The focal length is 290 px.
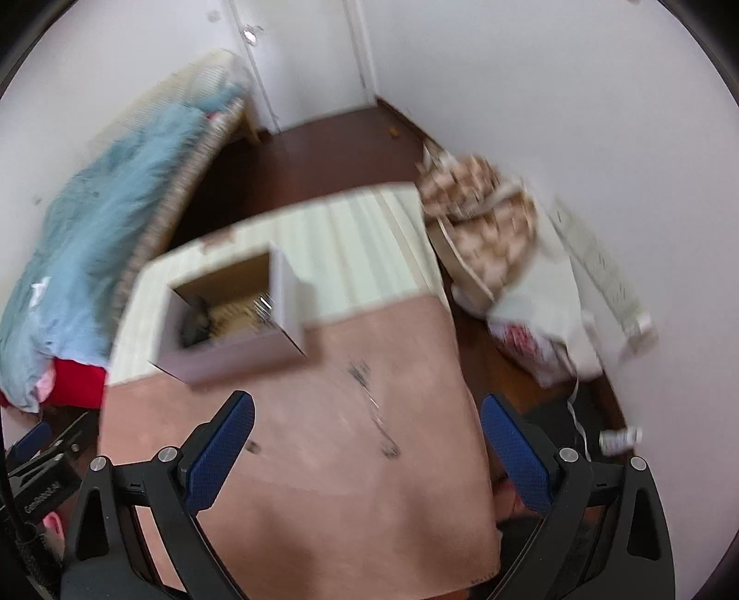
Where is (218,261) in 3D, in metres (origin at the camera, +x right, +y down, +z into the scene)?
(-0.258, -0.092, 0.440)

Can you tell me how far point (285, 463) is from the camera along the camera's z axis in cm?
25.3

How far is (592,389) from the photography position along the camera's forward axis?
0.571 metres

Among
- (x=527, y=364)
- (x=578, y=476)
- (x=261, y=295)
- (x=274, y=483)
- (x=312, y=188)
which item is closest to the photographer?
(x=578, y=476)

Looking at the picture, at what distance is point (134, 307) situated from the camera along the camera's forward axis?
43.1cm

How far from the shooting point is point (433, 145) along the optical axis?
936 millimetres

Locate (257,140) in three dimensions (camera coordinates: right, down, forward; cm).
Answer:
(-89.8, -142.0, 188.4)

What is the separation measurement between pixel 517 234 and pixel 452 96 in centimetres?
72.9

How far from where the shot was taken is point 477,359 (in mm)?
725

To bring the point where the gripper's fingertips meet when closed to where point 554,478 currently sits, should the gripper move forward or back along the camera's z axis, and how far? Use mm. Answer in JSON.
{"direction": "back", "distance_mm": 73}

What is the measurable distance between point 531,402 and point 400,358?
1.772 ft

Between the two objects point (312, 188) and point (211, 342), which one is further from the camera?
point (312, 188)

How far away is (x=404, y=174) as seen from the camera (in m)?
1.261

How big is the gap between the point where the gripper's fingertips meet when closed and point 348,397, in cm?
16.2

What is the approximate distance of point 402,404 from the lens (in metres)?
0.270

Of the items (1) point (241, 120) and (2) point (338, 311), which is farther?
(1) point (241, 120)

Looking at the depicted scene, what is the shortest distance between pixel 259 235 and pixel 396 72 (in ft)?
5.366

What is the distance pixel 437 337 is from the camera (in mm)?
302

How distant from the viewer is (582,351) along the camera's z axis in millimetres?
485

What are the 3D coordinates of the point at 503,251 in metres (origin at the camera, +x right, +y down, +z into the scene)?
(0.336, -0.154, 0.638)

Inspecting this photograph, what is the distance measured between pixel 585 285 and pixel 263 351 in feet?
2.395

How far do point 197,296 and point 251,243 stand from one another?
0.139 m

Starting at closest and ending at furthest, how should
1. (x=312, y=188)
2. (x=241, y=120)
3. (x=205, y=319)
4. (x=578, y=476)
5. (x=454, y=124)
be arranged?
1. (x=578, y=476)
2. (x=205, y=319)
3. (x=454, y=124)
4. (x=312, y=188)
5. (x=241, y=120)

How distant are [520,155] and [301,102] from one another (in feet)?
6.488

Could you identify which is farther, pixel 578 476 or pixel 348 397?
pixel 348 397

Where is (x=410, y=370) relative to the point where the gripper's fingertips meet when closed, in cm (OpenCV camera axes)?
(4.3, 2.1, 15.8)

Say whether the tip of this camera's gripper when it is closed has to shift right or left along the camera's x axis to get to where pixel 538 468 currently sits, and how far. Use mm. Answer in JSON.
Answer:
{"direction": "right", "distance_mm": 47}
